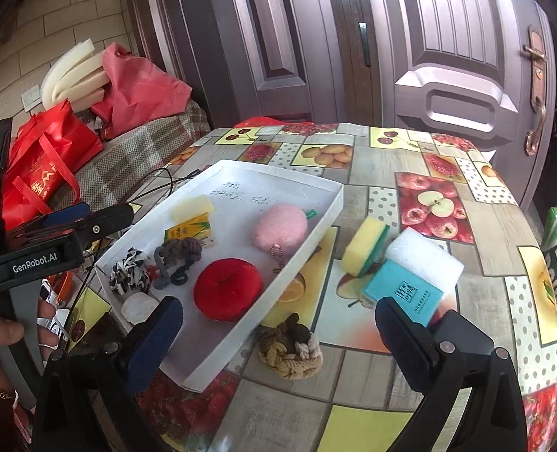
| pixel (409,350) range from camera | 0.07m |
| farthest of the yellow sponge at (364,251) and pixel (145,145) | Pixel (145,145) |
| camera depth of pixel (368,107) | 0.61m |
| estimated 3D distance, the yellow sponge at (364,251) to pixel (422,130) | 0.75m |
